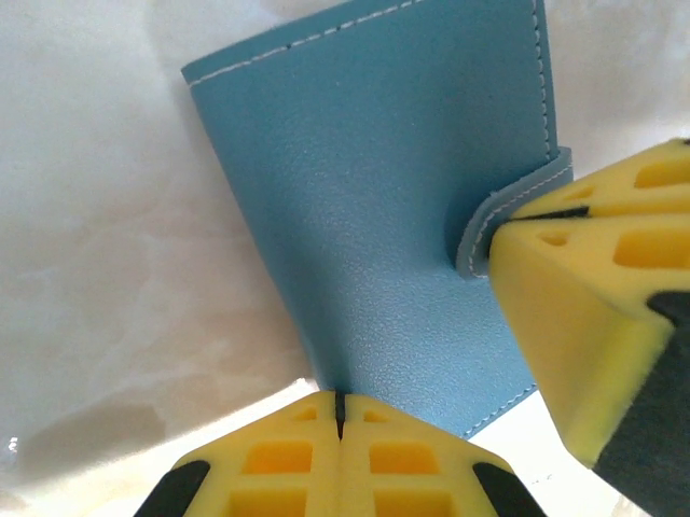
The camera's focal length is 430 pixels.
1. Guess how far the spot at pixel (x=430, y=263) is from the lens.
(a) 1.7 inches
(b) 3.6 inches
(c) 7.8 inches
(d) 0.8 inches
b
2. Which one is closer to the lens, the spot at pixel (x=502, y=128) or the spot at pixel (x=647, y=242), in this image?
(a) the spot at pixel (x=502, y=128)
(b) the spot at pixel (x=647, y=242)
b
3. the depth at the spot at pixel (x=115, y=419)?
(a) 1.8 inches
(b) 3.4 inches
b
4. How much distance separates the camera from the spot at pixel (x=27, y=307)?
(a) 2.9 inches
(b) 5.0 inches
a
5. How far is the spot at pixel (x=138, y=233) from where the picture was taken?
(a) 2.1 inches
(b) 4.6 inches
(c) 3.1 inches
(d) 6.7 inches
c
6. i need the depth for the spot at pixel (x=312, y=113)
(a) 2.9 inches
(b) 5.2 inches
a
7. Give an estimate of the distance between the spot at pixel (x=312, y=113) and the spot at pixel (x=27, y=307).
(a) 2.4 inches
(b) 1.4 inches
(c) 4.2 inches
a
